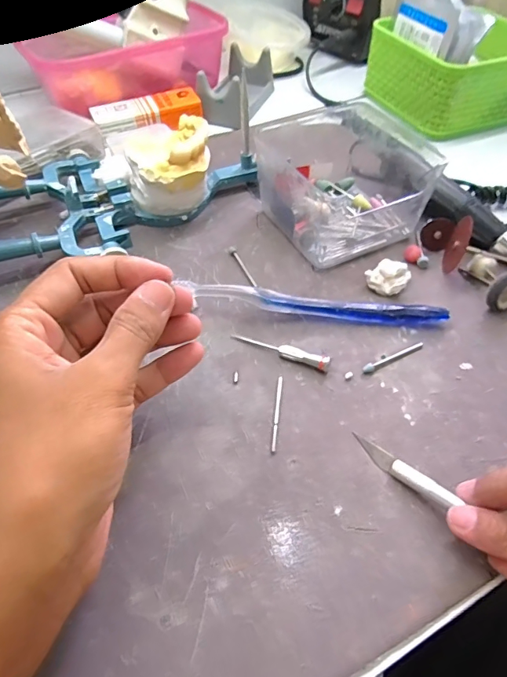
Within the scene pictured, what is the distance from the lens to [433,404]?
0.791ft

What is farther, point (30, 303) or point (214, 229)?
point (214, 229)

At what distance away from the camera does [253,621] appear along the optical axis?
17.9 centimetres

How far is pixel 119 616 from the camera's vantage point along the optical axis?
0.589 ft

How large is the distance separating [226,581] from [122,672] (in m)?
0.049

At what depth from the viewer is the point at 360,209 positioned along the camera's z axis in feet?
1.101

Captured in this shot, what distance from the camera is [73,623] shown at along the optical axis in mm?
178

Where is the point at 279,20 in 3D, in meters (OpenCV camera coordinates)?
(0.031, -0.370, 0.523)

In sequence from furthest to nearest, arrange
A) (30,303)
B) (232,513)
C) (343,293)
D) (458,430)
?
(343,293) > (458,430) > (232,513) > (30,303)

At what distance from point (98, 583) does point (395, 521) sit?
0.131 metres

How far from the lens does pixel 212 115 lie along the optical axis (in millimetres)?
431

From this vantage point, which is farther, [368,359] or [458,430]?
[368,359]

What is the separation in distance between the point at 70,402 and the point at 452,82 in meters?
0.404

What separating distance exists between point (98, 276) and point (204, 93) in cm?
30.9

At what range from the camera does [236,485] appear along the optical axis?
21.3 centimetres

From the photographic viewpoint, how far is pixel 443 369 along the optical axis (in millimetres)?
256

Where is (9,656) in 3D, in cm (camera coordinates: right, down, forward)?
(-6.9, 9.0, 12.7)

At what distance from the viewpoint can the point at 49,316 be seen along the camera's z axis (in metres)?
0.186

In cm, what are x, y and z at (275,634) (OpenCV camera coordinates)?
(0.9, 11.6, 17.6)

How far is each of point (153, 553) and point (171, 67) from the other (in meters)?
0.438

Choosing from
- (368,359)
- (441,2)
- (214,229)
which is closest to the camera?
(368,359)

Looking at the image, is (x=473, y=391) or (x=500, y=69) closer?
(x=473, y=391)

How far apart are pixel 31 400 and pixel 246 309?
6.13 inches
